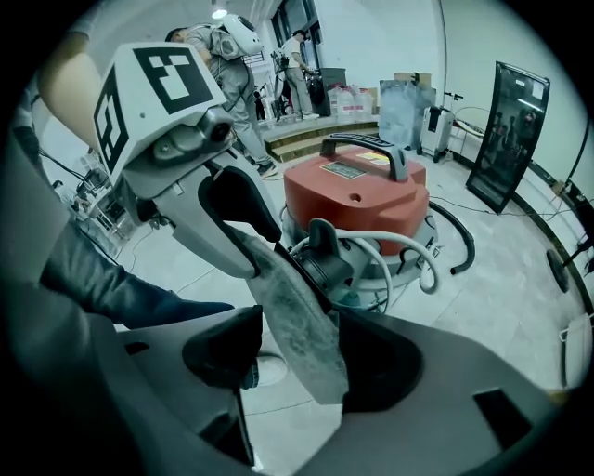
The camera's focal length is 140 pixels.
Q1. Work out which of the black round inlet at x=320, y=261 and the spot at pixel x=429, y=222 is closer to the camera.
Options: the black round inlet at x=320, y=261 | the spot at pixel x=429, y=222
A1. the black round inlet at x=320, y=261

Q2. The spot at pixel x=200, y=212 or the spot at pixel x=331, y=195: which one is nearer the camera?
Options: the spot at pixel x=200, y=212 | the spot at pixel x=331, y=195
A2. the spot at pixel x=200, y=212

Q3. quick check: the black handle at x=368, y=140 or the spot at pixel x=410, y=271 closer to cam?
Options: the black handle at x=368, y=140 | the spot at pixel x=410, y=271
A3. the black handle at x=368, y=140

